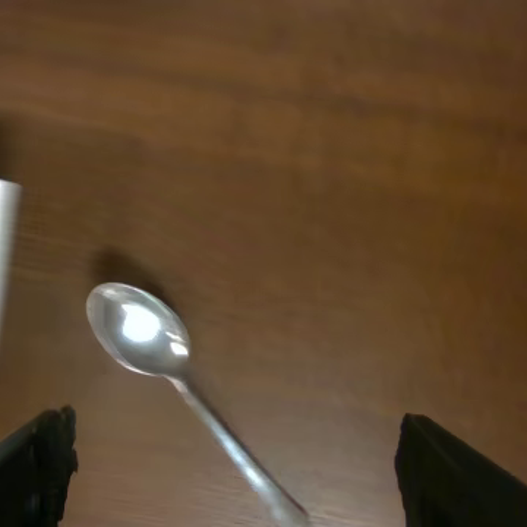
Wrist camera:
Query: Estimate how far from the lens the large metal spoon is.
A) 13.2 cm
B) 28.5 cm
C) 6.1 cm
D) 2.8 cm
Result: B) 28.5 cm
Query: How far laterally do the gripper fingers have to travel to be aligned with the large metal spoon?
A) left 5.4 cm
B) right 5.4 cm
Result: A) left 5.4 cm
